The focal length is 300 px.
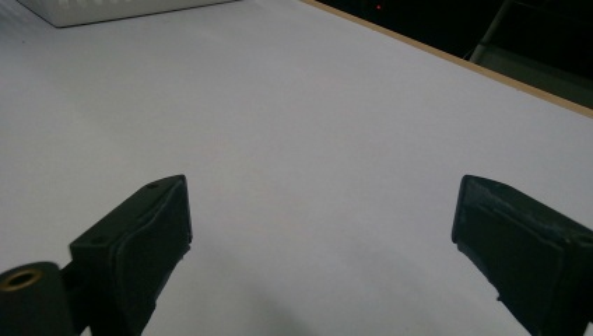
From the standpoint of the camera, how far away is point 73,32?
0.283 meters

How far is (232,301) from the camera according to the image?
0.130 m

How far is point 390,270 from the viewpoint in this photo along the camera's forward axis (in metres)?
0.153

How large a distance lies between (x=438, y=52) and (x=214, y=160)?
0.413m

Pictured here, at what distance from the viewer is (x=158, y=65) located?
26.5 centimetres

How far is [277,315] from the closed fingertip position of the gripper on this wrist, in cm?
5.9

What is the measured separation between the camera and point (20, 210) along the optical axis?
0.144 m

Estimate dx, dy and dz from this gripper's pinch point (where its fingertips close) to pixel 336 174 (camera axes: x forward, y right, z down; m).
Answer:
(0.086, 0.018, -0.005)

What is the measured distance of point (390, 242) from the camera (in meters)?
0.166

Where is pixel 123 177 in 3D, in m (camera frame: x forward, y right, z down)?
(0.169, -0.096, 0.005)

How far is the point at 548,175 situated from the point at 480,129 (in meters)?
0.064

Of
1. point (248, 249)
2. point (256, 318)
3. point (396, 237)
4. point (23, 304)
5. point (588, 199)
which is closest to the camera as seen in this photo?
point (23, 304)

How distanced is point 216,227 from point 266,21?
1.041 feet

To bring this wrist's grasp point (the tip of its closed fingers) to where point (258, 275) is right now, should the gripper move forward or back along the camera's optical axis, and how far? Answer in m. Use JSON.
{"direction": "forward", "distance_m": 0.028}

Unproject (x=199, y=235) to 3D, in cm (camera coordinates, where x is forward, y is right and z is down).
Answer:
(15.0, -4.8, 3.3)

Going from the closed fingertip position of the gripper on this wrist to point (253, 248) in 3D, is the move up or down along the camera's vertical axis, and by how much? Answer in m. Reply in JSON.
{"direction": "down", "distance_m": 0.031}

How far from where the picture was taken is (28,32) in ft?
0.886

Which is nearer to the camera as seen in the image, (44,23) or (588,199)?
(588,199)

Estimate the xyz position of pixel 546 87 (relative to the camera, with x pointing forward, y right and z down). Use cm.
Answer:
(144.3, 120.3, -39.0)

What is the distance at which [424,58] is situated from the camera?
1.267ft

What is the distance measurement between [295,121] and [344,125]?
0.130ft

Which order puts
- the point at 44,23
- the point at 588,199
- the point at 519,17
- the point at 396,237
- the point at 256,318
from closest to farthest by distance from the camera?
the point at 256,318 → the point at 396,237 → the point at 588,199 → the point at 44,23 → the point at 519,17

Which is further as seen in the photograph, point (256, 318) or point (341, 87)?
point (341, 87)

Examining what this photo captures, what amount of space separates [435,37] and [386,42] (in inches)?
60.38

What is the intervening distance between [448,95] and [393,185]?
172 mm

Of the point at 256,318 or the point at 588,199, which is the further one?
the point at 588,199

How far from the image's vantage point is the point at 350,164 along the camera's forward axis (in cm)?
20.9
